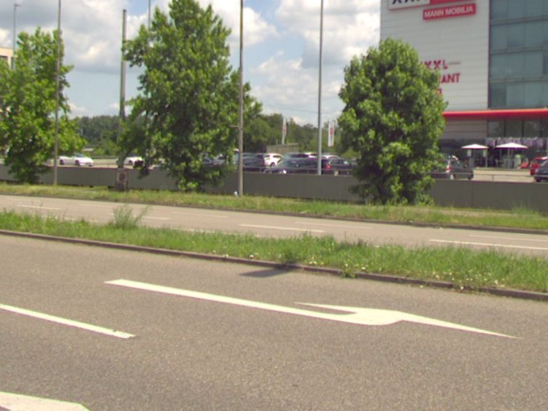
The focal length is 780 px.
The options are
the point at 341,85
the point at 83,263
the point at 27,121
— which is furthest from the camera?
the point at 27,121

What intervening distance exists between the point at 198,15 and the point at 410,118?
1518 centimetres

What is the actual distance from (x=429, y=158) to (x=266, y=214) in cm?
720

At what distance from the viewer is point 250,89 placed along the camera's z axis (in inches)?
1593

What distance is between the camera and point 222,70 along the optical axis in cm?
4003

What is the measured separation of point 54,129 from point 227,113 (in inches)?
646

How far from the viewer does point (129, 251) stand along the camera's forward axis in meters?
12.0

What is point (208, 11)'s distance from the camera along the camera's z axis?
4077 cm

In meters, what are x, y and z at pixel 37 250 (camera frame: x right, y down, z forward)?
(-3.71, 0.67, 12.38)

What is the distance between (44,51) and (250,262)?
45.1m

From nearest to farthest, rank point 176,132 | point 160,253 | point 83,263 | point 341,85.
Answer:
point 83,263
point 160,253
point 341,85
point 176,132

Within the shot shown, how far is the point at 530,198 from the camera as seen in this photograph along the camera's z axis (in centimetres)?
3382

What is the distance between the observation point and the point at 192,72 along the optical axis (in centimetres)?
3848

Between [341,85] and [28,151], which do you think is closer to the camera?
[341,85]

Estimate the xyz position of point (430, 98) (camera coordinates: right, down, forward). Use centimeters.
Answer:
(646, -428, 3164)

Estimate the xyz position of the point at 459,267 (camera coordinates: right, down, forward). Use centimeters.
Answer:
(211, 68, 890)

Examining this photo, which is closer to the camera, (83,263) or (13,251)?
(83,263)

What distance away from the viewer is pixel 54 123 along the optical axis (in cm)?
5225

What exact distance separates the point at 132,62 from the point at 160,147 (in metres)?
5.27

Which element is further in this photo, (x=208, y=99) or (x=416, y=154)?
(x=208, y=99)

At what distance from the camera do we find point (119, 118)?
139 feet

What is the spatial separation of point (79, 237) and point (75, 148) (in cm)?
3982

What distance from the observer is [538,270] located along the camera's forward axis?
27.2 feet
